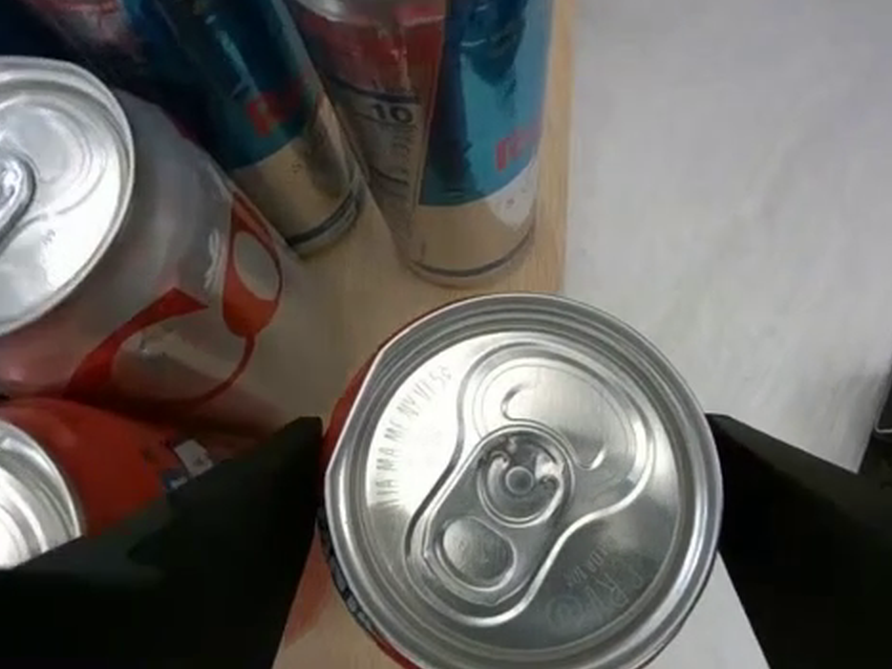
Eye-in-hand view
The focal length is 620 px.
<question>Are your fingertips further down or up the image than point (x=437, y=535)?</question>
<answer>Up</answer>
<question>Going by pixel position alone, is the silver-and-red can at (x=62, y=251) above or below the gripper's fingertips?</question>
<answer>Above</answer>
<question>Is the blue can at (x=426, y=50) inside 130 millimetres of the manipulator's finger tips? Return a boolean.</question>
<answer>True</answer>
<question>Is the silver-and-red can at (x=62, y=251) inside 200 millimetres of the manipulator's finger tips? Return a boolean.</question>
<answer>True</answer>
